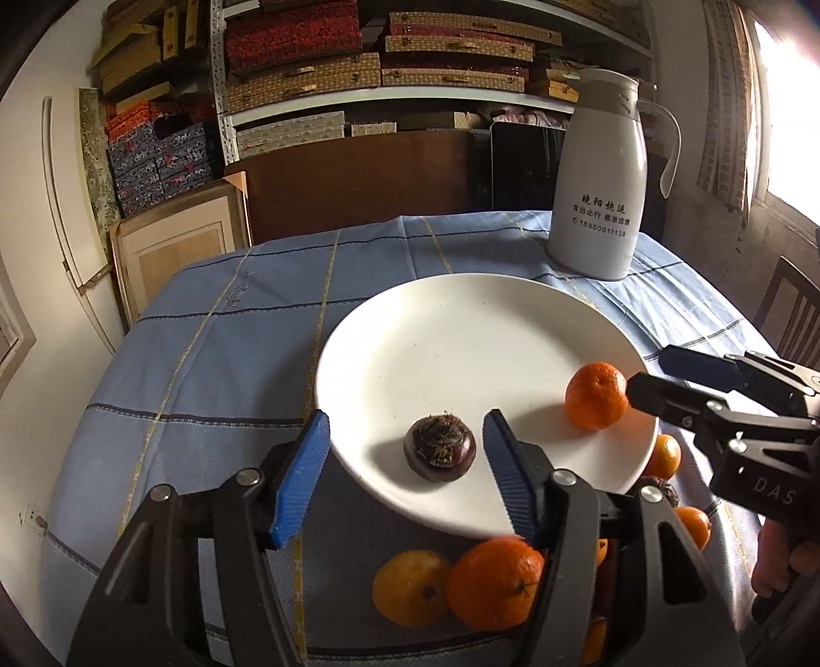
### So in this shot, is the white thermos jug right or left of the small dark fruit located at (439, 445)?
right

### To place the white plate located at (465, 346) at the white thermos jug, which direction across the image would it travel, left or right?
right

### The white thermos jug is the target. Does the big orange located at (596, 401) need to go farther from the camera or closer to it to reach it? Answer with one word.
farther

### If the gripper picked up the small dark fruit located at (439, 445), would it bring it closer to the camera or farther from the camera to place it at the white thermos jug?
farther

### Quick one: is the white plate located at (465, 346) farther from the lens than the big orange located at (596, 401), or closer?
farther

### Which horizontal direction in the frame leads the small dark fruit located at (439, 445) to the big orange located at (596, 401)?
right

### Would the small dark fruit located at (439, 445) be narrow enough to fit between fingers spread 4 inches apart?
Yes.

